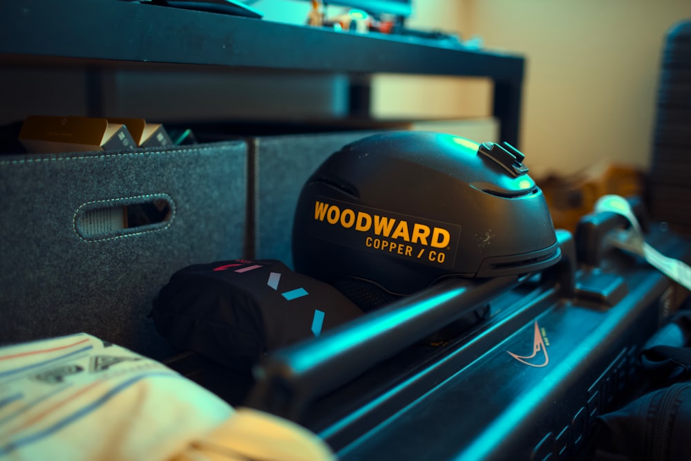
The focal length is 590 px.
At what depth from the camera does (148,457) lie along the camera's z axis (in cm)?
36

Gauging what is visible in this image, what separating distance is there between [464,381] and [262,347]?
192 mm

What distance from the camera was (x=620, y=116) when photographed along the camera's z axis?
1975 millimetres

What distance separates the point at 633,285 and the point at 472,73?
18.5 inches

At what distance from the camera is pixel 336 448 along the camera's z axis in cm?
44

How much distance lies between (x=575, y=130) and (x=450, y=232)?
1694mm

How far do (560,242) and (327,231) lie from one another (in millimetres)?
316

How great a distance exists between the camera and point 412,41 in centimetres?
94

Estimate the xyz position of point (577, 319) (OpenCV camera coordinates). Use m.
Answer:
(0.29, 0.11, 0.73)

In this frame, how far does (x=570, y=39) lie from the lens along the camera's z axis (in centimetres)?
202

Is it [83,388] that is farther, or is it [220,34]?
[220,34]

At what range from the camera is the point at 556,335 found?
0.68 m

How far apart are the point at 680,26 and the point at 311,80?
1014 millimetres

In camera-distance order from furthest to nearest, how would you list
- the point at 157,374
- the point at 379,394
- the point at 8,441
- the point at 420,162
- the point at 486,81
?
1. the point at 486,81
2. the point at 420,162
3. the point at 379,394
4. the point at 157,374
5. the point at 8,441

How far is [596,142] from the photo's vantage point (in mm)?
2035

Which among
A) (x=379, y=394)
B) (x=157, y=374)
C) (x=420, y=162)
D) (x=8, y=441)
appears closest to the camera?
(x=8, y=441)

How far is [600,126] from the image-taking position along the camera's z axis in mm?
2018

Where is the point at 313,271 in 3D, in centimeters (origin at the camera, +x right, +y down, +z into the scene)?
(-4, 5, 66)

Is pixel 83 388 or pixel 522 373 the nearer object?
pixel 83 388

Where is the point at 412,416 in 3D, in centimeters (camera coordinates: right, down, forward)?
(6, 15, 49)

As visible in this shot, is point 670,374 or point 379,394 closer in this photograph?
point 379,394

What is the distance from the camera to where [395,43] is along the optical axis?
0.90m

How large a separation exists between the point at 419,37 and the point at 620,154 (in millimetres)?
1189
